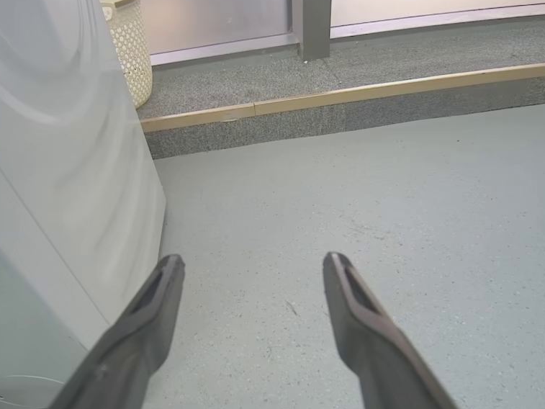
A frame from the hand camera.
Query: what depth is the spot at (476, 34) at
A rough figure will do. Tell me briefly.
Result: 118 cm.
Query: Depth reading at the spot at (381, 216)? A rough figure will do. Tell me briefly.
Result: Around 78 cm.
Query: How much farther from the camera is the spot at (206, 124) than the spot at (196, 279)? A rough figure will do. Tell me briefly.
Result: Roughly 29 cm.
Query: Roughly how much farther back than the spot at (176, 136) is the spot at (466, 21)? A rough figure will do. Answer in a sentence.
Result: The spot at (466, 21) is 20 cm farther back.
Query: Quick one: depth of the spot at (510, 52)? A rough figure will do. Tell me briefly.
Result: Maybe 106 cm.
